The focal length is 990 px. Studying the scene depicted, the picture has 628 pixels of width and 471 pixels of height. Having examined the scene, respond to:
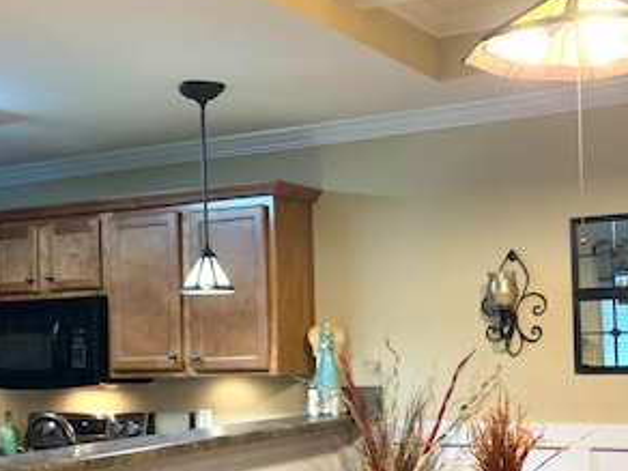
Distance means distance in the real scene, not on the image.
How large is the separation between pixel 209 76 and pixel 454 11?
0.91 meters

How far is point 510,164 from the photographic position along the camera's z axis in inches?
158

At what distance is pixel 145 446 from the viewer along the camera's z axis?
310 centimetres

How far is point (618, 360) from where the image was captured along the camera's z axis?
372 centimetres

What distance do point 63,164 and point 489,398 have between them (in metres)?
2.58

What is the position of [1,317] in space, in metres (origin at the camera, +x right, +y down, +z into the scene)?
(-1.51, 0.41, 4.96)

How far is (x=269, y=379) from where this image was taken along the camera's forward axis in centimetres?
458

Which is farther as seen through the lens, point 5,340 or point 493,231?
point 5,340

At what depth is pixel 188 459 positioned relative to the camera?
10.7 feet

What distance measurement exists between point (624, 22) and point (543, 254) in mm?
1751

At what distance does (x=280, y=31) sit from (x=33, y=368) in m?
2.41

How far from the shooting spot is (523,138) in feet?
13.1

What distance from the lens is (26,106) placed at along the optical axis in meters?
4.08

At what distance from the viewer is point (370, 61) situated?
350cm

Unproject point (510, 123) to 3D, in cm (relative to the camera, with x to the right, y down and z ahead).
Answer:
(81, -46, 402)

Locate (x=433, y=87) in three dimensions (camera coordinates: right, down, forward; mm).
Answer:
(461, -567, 3820)

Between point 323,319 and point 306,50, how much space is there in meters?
1.48

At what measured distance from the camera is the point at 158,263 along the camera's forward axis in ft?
14.8

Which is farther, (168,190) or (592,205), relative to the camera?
(168,190)

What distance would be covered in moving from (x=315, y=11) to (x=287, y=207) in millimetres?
1370

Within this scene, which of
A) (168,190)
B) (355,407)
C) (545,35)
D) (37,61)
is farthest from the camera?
(168,190)

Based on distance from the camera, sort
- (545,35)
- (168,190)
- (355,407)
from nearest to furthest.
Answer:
1. (545,35)
2. (355,407)
3. (168,190)

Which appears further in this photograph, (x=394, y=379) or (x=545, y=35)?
(x=394, y=379)
